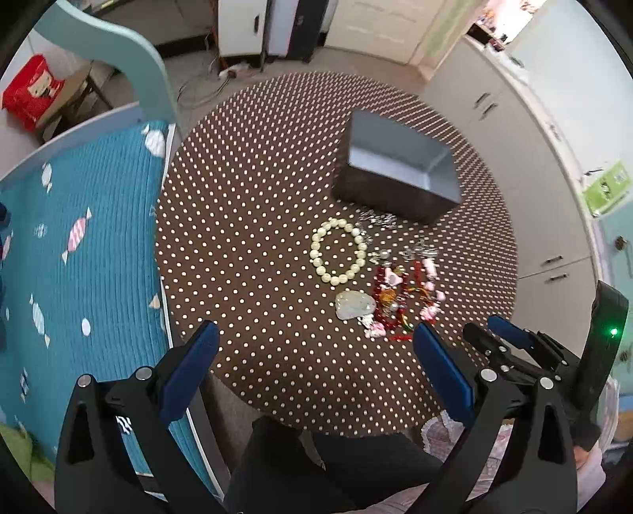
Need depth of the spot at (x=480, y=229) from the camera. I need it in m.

0.370 m.

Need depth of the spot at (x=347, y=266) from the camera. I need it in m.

0.292 m.

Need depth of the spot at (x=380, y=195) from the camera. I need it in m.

0.296 m.

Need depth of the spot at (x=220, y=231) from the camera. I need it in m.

0.273 m.

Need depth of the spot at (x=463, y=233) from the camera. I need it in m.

0.355 m.

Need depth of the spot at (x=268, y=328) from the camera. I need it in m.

0.251 m.

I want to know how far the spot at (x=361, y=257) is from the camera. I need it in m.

0.298 m.

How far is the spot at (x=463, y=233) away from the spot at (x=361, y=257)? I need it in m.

0.196 m.

